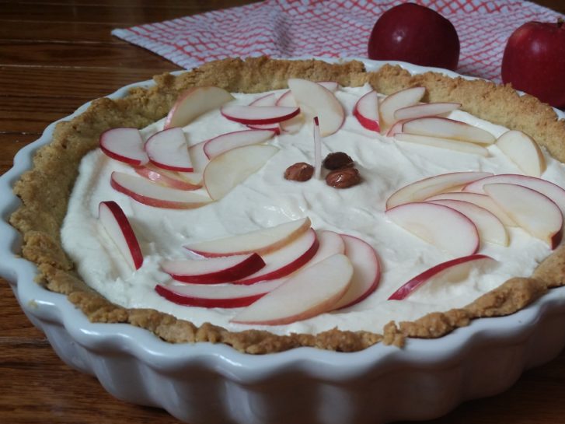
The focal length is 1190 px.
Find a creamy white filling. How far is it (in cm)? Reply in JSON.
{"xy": [292, 205], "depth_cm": 51.8}
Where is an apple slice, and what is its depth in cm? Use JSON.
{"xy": [217, 294], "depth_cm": 45.6}
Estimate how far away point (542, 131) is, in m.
0.575
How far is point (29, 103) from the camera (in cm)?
68.7
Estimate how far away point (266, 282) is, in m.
0.468
